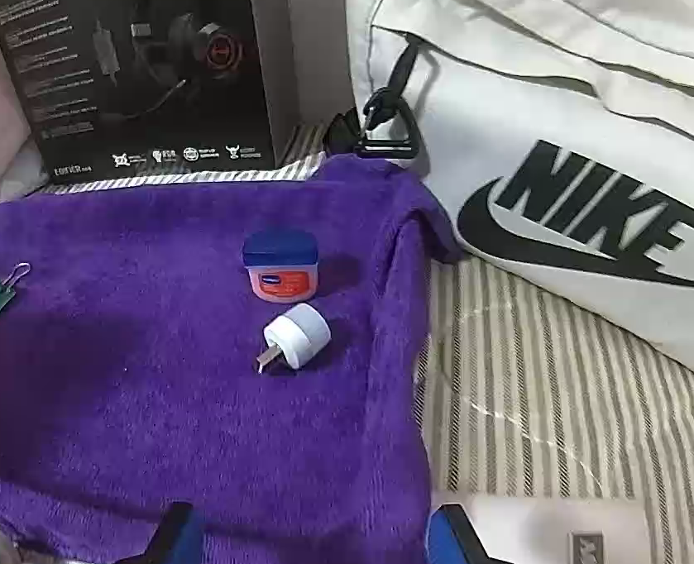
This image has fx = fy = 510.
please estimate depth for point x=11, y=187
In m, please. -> Around 0.382 meters
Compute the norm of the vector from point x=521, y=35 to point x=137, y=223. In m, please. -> Around 0.245 meters
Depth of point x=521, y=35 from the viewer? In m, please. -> Around 0.218 meters
